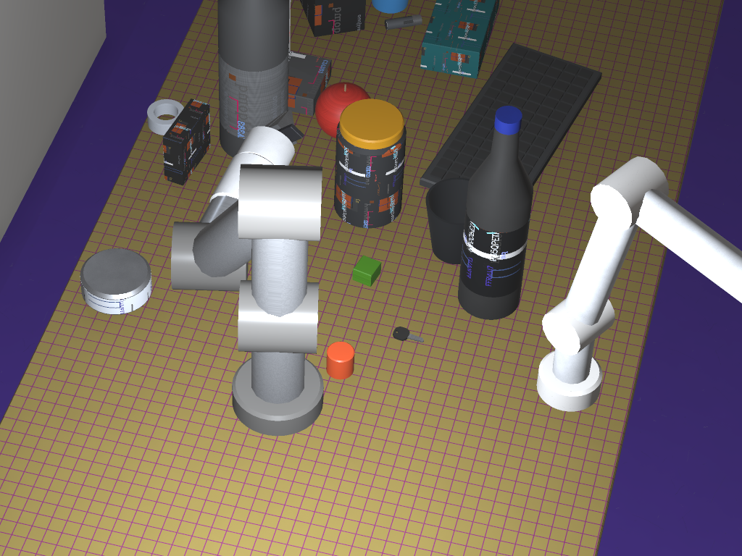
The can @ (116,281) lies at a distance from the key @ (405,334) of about 35 cm.
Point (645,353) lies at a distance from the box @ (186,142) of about 100 cm.
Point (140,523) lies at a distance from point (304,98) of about 70 cm.
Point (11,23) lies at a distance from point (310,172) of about 121 cm.
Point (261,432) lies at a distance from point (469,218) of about 35 cm.
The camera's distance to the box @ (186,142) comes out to 284 cm.
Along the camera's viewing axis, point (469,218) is 265 cm out.
